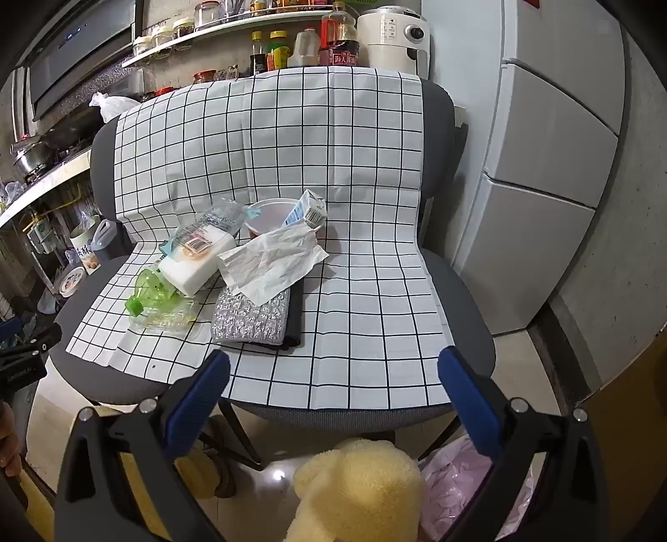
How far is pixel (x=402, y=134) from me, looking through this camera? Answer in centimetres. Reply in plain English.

Relative to the camera, pixel (x=402, y=134) sits at a depth of 41.1 centimetres.

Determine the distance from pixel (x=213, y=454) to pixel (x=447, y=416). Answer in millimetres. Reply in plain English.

The 3D distance between pixel (x=213, y=454) and pixel (x=447, y=416) comes to 693 millimetres.

